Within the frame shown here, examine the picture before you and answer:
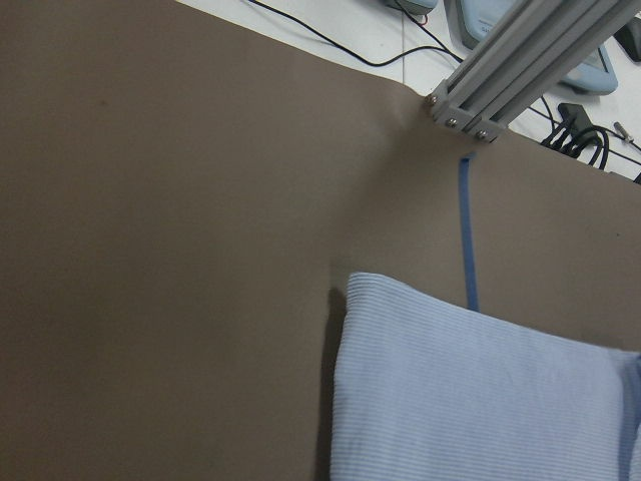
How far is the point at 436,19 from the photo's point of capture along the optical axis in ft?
2.234

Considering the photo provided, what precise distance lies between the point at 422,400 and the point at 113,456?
174 millimetres

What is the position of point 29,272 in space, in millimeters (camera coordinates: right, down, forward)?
(-148, 15, 237)

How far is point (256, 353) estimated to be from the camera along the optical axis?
26.6 cm

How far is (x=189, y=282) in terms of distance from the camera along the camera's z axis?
0.267 meters

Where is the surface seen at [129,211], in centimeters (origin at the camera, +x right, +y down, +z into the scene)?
(-11.1, -1.8, 27.0)

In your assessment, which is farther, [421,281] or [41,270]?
[421,281]

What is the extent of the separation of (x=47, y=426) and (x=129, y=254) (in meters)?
0.093

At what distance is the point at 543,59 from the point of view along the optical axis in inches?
13.56

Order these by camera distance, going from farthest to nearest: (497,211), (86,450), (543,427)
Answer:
(497,211) → (543,427) → (86,450)

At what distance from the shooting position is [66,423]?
0.216 m

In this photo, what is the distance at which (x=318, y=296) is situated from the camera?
29.7 cm

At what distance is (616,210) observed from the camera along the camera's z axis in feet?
1.523

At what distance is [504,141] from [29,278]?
1.295 ft

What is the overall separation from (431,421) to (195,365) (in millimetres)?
145

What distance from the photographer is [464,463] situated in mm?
280

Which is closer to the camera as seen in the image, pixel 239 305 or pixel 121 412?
pixel 121 412

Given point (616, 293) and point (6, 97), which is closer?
point (6, 97)

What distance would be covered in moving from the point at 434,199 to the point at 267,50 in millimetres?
177

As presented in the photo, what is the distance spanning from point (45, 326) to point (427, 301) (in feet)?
0.731

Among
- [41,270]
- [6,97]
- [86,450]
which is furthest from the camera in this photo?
[6,97]

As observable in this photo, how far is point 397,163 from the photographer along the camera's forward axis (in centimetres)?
37.2

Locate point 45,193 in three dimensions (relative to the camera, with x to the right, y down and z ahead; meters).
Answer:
(-0.152, -0.027, 0.256)
